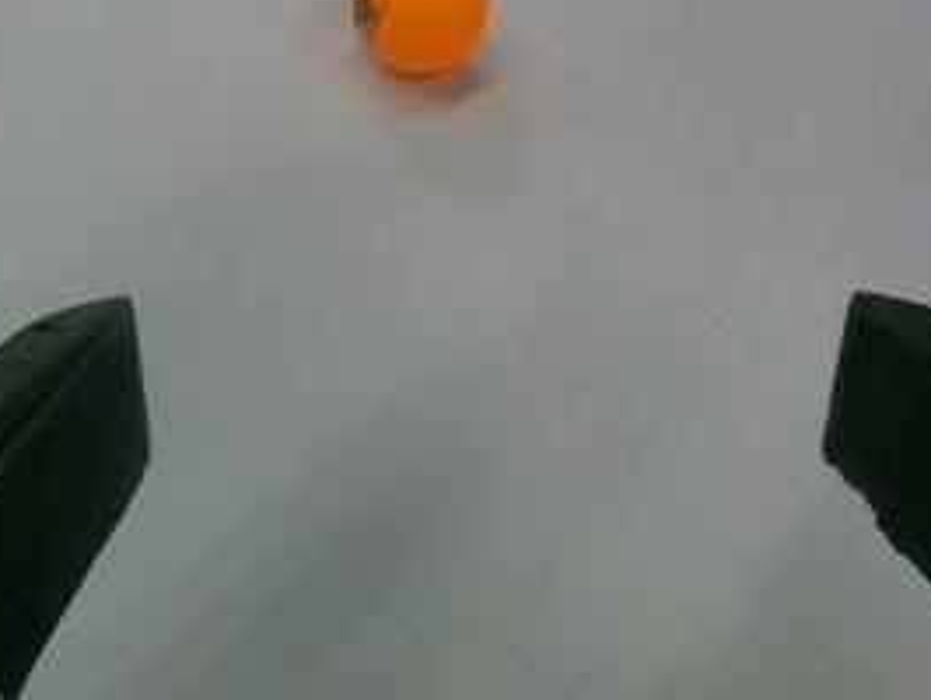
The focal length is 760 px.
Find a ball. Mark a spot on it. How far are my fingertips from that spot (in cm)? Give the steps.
Where the fingertips would meet: at (474, 331), depth ≈ 11.4 cm
Ball: at (421, 1), depth ≈ 20.6 cm
Forward = object depth - fingertip depth = 20.6 - 11.4 = 9.2 cm
Right of the fingertips ≈ -0.6 cm
Down from the fingertips ≈ -8.3 cm
Distance = √(forward² + right² + down²) = √(9.2² + (-0.6)² + (-8.3)²) = 12.4 cm
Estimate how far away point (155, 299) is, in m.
0.18
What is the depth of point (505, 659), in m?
0.14
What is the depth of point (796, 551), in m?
0.16
